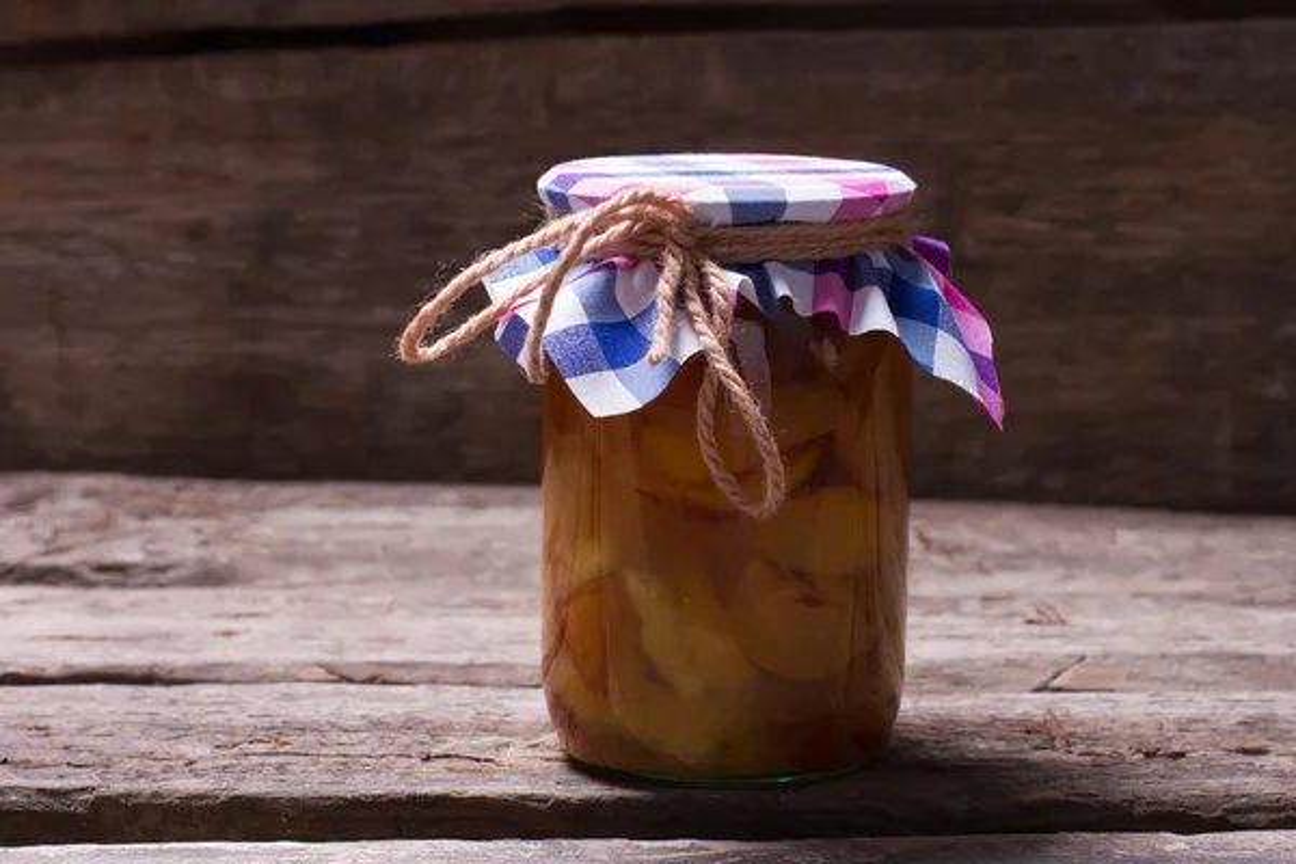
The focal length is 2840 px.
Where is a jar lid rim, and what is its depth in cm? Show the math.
Position in the image: (735, 184)
Edge pixels: (541, 180), (912, 193)
Apparent size = √((912 − 541)² + (193 − 180)²) = 371 px
Real size ≈ 8.7 cm
Distance from the camera = focal length × real size / apparent size = 2840 × 8.7 / 371 = 66.6 cm
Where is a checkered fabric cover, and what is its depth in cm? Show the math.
Position in the image: (746, 197)
Edge pixels: (491, 275), (949, 275)
Apparent size = 949 − 491 = 458 px
Real size ≈ 10.6 cm
Distance from the camera = focal length × real size / apparent size = 2840 × 10.6 / 458 = 65.7 cm
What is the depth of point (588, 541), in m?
0.682
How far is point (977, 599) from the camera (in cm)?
87.7
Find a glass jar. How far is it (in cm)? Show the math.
Position in the image: (729, 582)
Edge pixels: (651, 776), (832, 322)
Apparent size = √((832 − 651)² + (776 − 322)²) = 489 px
Real size ≈ 11.6 cm
Distance from the camera = focal length × real size / apparent size = 2840 × 11.6 / 489 = 67.4 cm
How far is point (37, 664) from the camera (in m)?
0.790
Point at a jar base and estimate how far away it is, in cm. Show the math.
Position in the image: (716, 780)
Edge pixels: (569, 759), (867, 765)
Apparent size = √((867 − 569)² + (765 − 759)²) = 298 px
Real size ≈ 7.2 cm
Distance from the camera = focal length × real size / apparent size = 2840 × 7.2 / 298 = 68.6 cm
